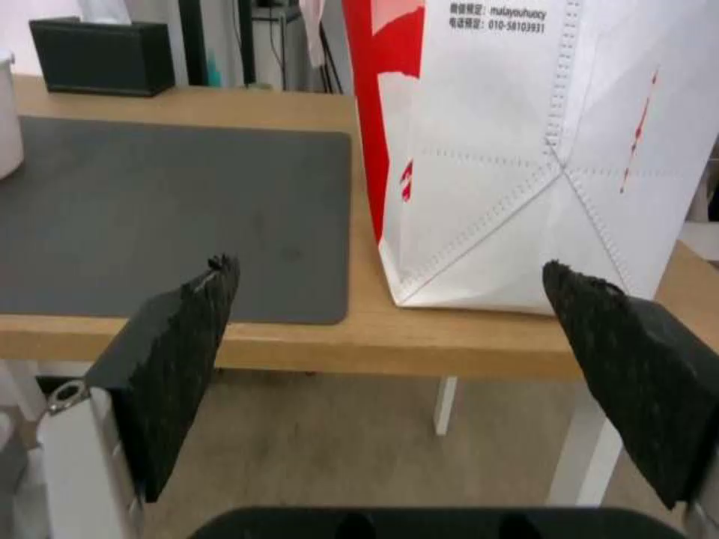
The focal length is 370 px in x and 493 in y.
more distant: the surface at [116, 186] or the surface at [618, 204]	the surface at [116, 186]
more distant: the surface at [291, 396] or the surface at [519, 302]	the surface at [291, 396]
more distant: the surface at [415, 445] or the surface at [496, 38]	the surface at [415, 445]
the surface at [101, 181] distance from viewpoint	0.452 meters
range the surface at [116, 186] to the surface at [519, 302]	0.463 meters
